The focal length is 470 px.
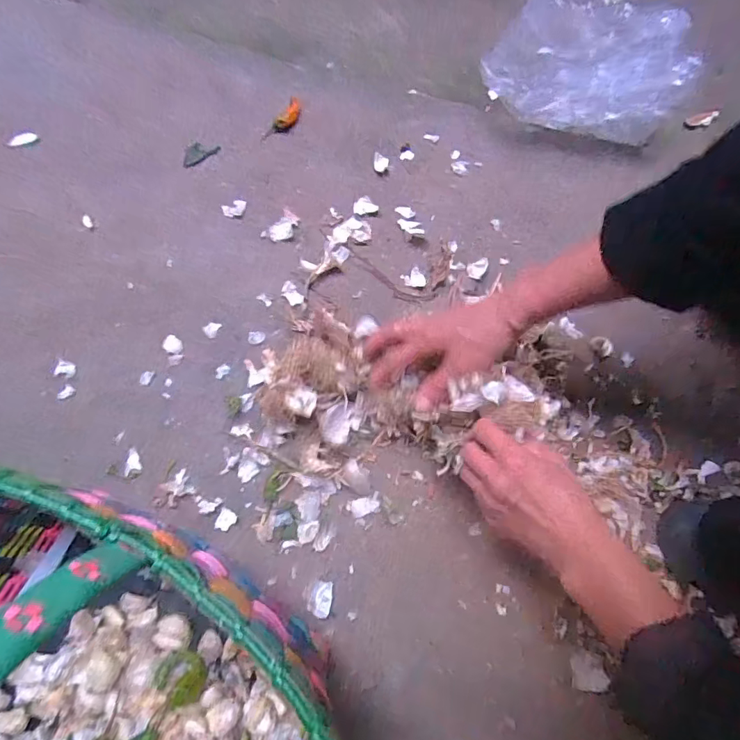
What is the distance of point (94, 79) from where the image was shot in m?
0.63

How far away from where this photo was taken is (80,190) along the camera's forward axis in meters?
0.59

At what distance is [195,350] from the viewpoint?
529 mm

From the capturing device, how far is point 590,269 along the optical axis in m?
0.35

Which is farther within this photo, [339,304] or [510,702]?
[339,304]

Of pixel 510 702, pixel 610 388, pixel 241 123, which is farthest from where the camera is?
pixel 241 123

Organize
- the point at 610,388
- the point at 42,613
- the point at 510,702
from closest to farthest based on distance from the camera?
the point at 42,613 < the point at 510,702 < the point at 610,388

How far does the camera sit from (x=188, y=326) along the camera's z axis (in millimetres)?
537

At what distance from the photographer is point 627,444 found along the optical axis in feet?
1.69

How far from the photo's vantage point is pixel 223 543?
468 millimetres

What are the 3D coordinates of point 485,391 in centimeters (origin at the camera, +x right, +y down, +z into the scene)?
(9.7, 1.8, 39.9)

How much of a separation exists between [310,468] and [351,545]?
89mm

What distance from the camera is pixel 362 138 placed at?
61.1 cm

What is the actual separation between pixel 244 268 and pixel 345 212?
5.61 inches

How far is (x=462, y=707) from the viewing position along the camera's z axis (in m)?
0.44

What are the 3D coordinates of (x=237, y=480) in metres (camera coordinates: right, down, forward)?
(-0.137, 0.114, 0.492)

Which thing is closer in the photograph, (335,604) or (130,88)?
(335,604)

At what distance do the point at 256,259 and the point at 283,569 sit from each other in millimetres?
349

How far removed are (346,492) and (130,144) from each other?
51.9 centimetres

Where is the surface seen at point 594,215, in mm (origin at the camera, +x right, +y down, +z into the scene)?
(275, -189, 581)

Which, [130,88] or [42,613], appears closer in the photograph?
[42,613]

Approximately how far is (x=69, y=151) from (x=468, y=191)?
50.9 cm

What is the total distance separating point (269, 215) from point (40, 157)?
301 mm
